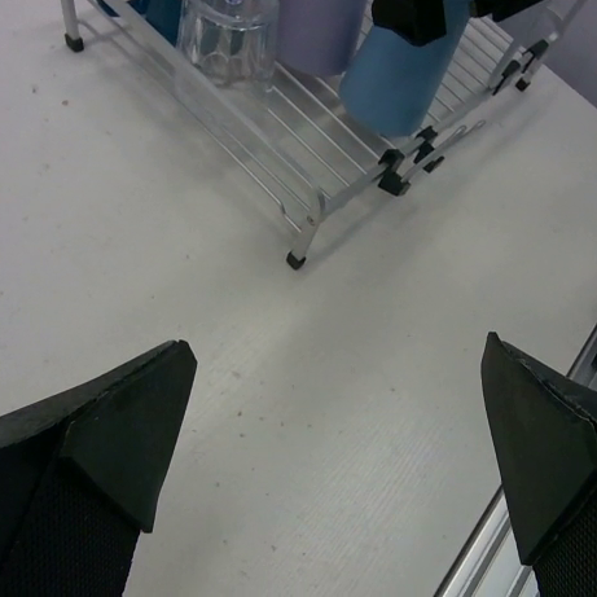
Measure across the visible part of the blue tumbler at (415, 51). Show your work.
True size: about 7.1 cm
Edge pixels: (371, 29), (447, 67)
Size in the image = sqrt((447 - 371)^2 + (67 - 29)^2) = 85 px
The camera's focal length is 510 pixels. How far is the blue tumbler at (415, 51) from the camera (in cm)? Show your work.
Depth = focal length * true size / size in the image = 510 * 7.1 / 85 = 42.6 cm
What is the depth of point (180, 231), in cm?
41.5
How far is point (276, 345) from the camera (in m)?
0.40
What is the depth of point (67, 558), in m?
0.09
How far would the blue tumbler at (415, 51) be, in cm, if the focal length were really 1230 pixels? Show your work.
Depth = focal length * true size / size in the image = 1230 * 7.1 / 85 = 102.7 cm
